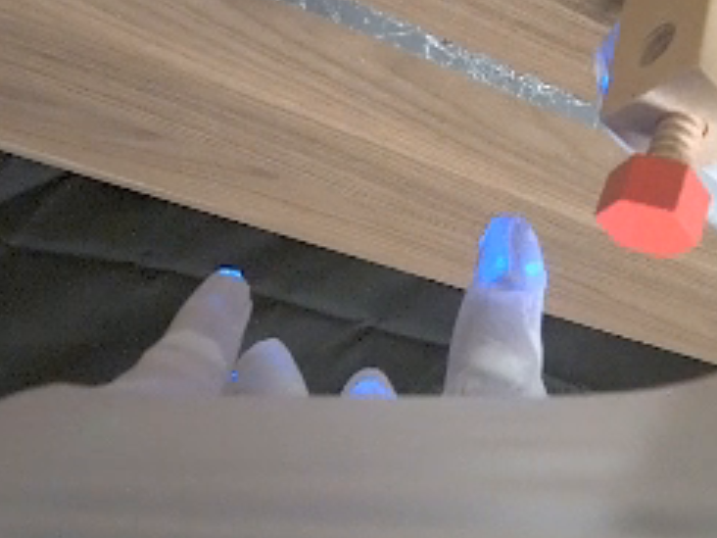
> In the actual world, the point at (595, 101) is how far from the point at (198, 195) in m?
0.304 m
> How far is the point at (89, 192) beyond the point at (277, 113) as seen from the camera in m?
0.112 m more distance.
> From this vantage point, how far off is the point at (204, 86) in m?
The depth is 0.403 m.
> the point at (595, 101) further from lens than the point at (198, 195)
no
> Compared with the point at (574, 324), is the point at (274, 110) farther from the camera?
no
